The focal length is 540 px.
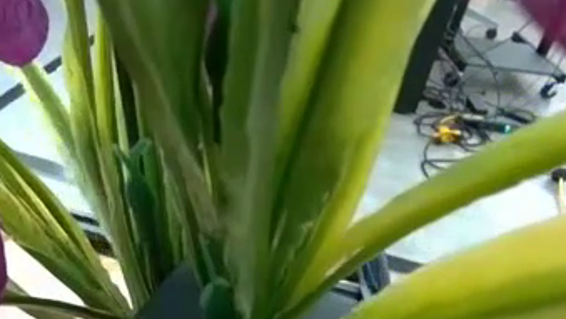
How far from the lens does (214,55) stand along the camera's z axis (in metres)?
0.077

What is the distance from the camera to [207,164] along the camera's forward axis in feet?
0.271

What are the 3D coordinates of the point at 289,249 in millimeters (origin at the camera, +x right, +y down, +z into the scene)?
(1, 14, 83)

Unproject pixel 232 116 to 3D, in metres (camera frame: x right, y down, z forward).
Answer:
(-0.007, -0.006, 0.077)

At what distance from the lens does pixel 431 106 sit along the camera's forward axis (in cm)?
274.2

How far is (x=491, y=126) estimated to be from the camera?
2656mm

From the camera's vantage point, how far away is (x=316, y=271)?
84 millimetres

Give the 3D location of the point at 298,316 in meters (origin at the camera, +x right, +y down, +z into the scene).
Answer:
(0.002, 0.022, 0.077)

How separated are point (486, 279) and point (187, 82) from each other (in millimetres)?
46

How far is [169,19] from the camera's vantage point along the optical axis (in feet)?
0.236

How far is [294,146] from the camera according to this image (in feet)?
0.258

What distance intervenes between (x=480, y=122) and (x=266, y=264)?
107.74 inches

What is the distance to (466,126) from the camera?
2622 millimetres

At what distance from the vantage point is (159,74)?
0.246ft
